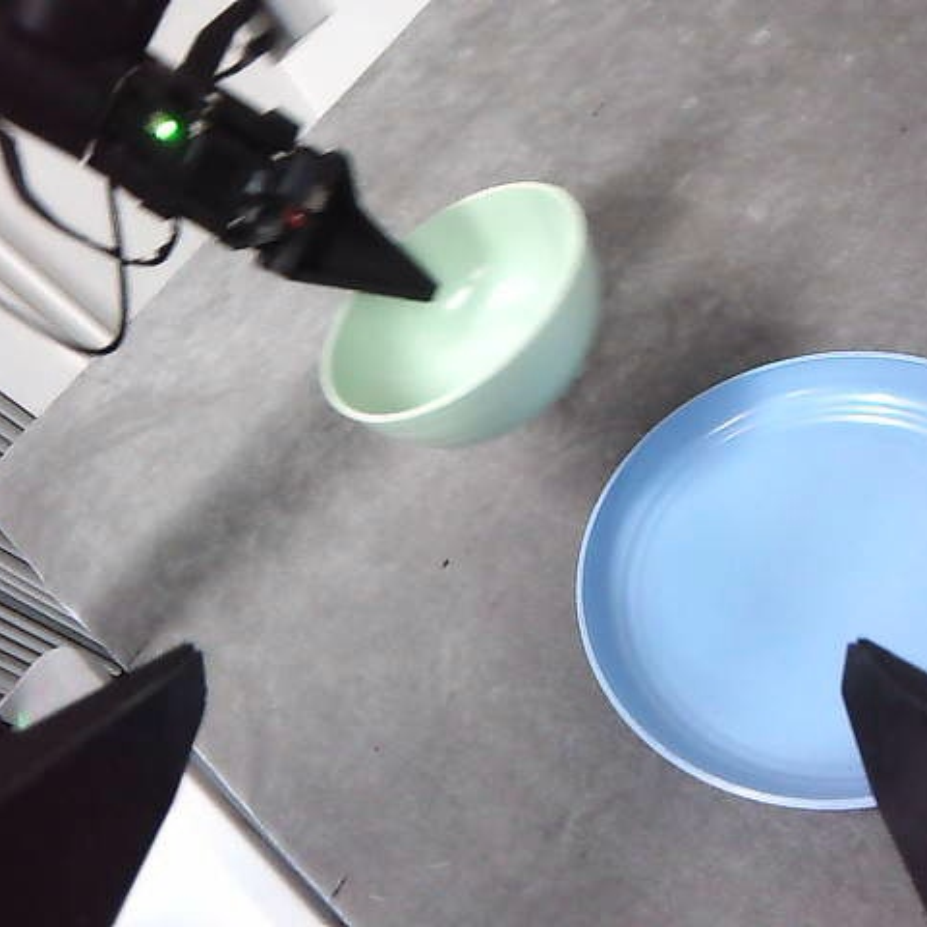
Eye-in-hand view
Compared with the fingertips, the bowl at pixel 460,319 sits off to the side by 3.3 cm to the left.
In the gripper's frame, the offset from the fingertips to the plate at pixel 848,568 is 13.2 cm to the right, 9.7 cm down and 21.1 cm forward.
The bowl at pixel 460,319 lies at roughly 44.8 cm from the camera.
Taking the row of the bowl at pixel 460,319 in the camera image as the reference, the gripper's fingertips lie below it.
